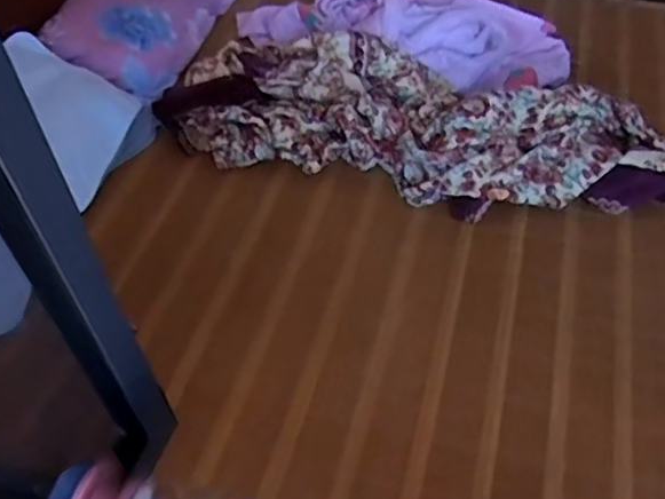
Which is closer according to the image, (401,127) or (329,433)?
(329,433)

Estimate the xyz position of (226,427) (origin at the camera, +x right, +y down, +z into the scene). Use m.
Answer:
(-0.176, 0.297, 1.095)

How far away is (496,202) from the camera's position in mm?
1350

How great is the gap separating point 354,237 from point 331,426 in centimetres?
42.3

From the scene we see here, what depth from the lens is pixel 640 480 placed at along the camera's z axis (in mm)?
982

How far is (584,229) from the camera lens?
129.5 centimetres

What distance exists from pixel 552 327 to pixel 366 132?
1.878 ft

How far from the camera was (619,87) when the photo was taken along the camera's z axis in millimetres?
1815

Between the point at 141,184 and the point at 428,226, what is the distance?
631 mm

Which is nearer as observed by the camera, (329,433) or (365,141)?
(329,433)

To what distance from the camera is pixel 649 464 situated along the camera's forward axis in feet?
3.281

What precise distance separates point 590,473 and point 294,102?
100.3cm

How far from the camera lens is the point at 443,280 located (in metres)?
1.271

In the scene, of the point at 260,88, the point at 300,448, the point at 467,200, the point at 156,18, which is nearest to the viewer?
the point at 300,448

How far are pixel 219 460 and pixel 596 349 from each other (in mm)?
679

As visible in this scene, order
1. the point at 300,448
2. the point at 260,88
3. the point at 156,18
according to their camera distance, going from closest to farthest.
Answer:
the point at 300,448 < the point at 260,88 < the point at 156,18

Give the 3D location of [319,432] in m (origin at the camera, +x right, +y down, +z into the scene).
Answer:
(-0.021, 0.305, 1.086)

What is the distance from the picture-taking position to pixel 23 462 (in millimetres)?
1067

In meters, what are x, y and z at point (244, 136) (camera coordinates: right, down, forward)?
(-0.192, -0.247, 1.469)

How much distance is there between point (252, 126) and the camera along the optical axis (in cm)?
146.6

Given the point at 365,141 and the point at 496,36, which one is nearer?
the point at 365,141

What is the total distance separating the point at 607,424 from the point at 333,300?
53.6 centimetres

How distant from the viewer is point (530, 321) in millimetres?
1172
